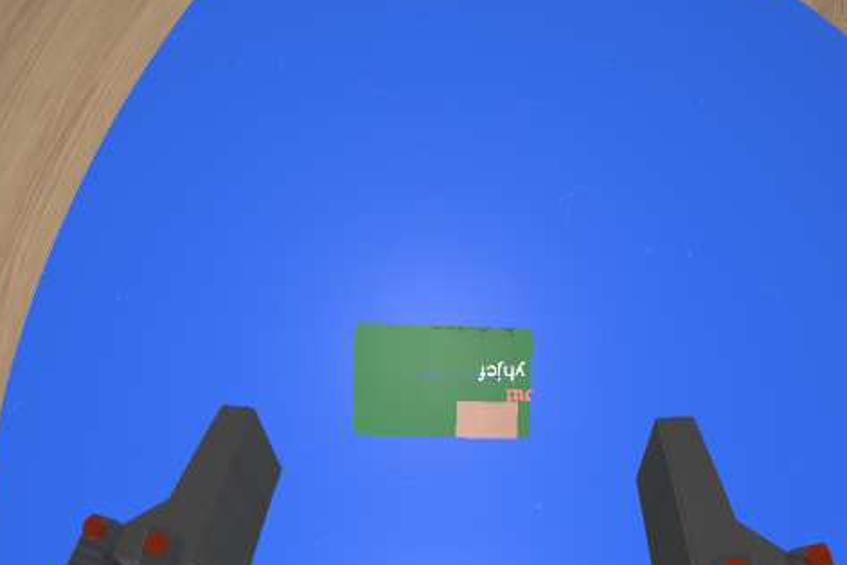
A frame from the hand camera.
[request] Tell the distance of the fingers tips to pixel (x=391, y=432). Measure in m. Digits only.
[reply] 0.151
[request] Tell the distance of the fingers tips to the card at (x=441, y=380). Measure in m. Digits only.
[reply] 0.148
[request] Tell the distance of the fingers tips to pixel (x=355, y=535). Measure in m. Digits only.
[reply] 0.172
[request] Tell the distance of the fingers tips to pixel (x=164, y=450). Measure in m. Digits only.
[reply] 0.211
